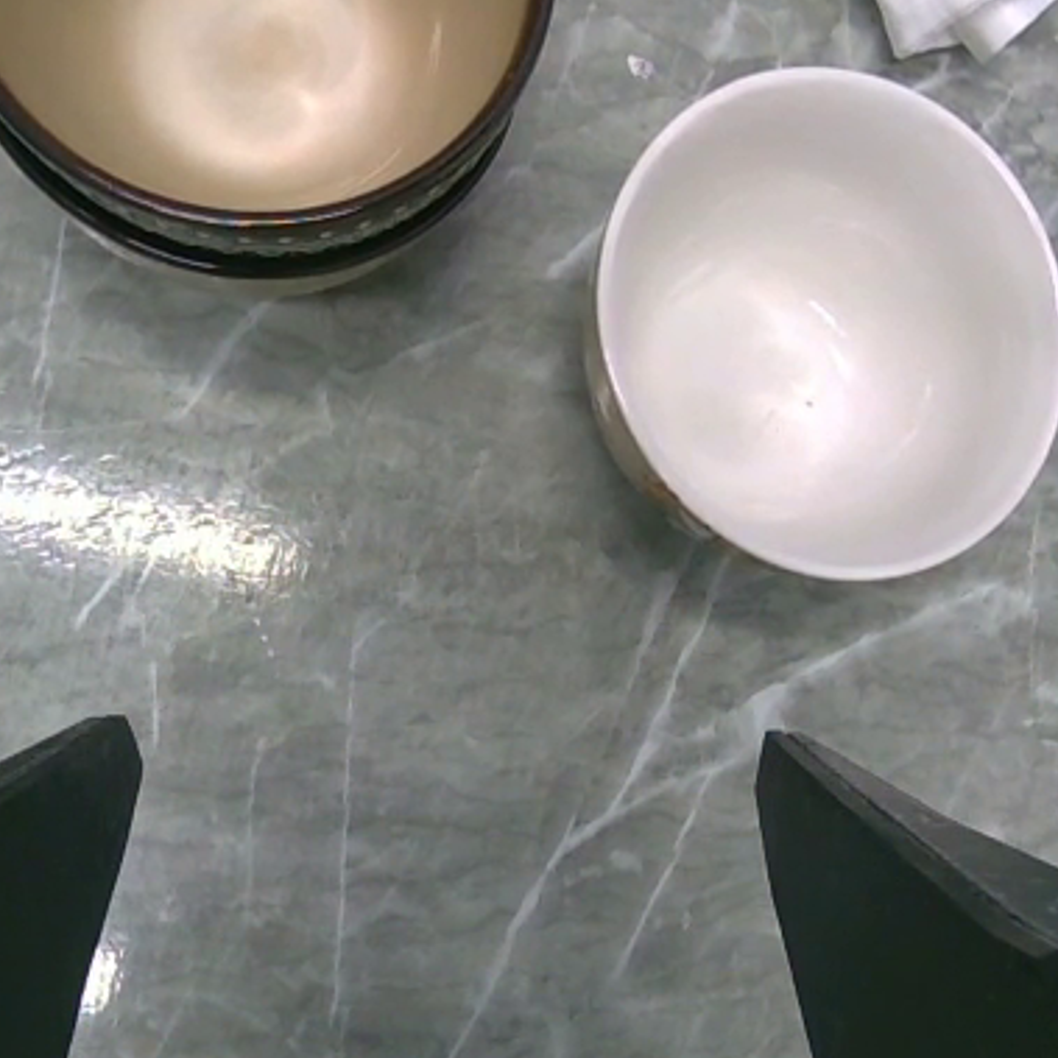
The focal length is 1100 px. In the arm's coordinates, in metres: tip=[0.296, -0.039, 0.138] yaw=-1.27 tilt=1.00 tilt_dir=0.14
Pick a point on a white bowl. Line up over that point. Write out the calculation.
White bowl: at (827, 322)
Spot straight below the gripper: (342, 741)
Gap right in the picture ≈ 0.122 m
Gap up in the picture ≈ 0.111 m
Picture right, in the arm's axes = (cos(yaw), sin(yaw)) = (cos(-1.27), sin(-1.27)) = (0.296, -0.955)
Picture up, in the arm's axes = (-sin(yaw), cos(yaw)) = (0.955, 0.296)
Move = gap right × picture right + gap up × picture up = 0.122 × (0.296, -0.955) + 0.111 × (0.955, 0.296) = (0.142, -0.084) m
Goal = tip + move = (0.296, -0.039) + (0.142, -0.084) = (0.438, -0.123) m
Length of the move = √(0.142² + (-0.084)²) = 0.165 m
Lined up already (within 0.02 m)? 0.165 ≥ 0.02, so no
